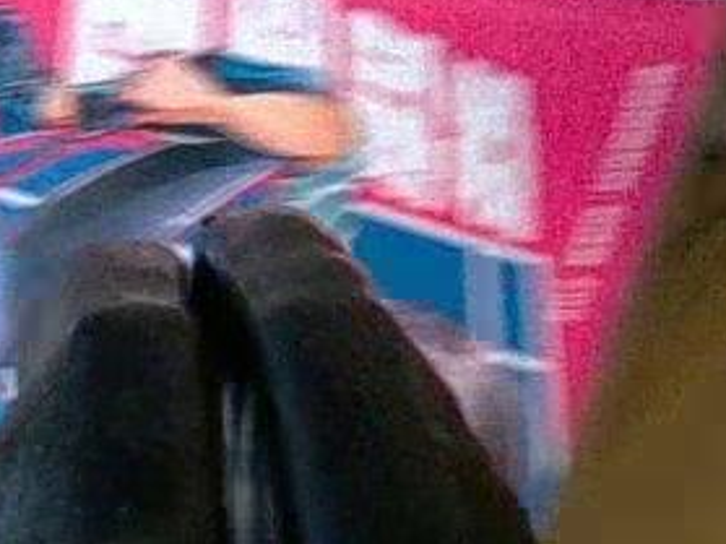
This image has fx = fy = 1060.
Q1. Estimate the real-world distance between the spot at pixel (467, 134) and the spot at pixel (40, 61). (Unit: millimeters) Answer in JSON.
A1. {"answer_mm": 112}

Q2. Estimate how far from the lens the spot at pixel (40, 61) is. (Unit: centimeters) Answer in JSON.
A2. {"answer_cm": 25.2}

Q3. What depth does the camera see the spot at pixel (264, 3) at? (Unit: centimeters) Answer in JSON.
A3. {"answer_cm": 23.2}

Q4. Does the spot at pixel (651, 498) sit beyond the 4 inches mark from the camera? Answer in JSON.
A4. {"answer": true}

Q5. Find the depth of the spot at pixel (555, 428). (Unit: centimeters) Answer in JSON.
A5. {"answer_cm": 18.8}

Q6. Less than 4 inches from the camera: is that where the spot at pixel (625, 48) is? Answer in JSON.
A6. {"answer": false}

